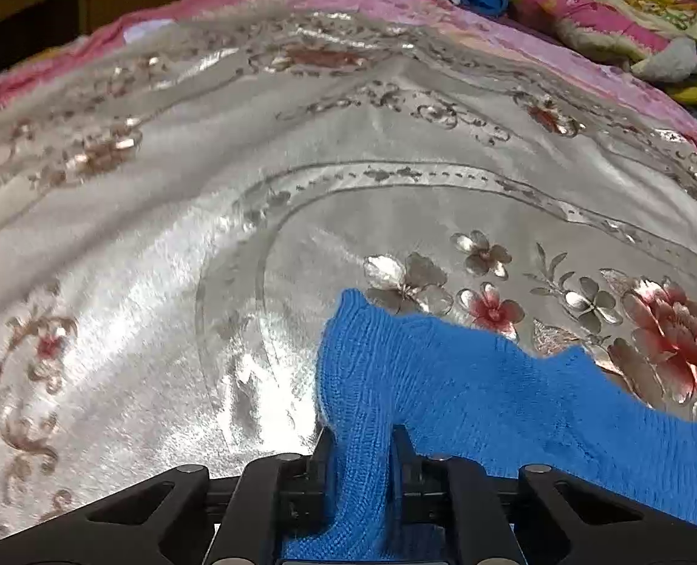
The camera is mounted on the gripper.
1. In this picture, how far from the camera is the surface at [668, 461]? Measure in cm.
roughly 18.2 centimeters
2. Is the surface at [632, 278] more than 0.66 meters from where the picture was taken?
nope
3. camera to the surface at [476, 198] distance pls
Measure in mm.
roughly 318 millimeters
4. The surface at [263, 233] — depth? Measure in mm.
roughly 251 millimeters
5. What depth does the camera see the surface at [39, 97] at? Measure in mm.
roughly 388 millimeters
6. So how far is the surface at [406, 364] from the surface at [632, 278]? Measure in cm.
roughly 23.2 centimeters
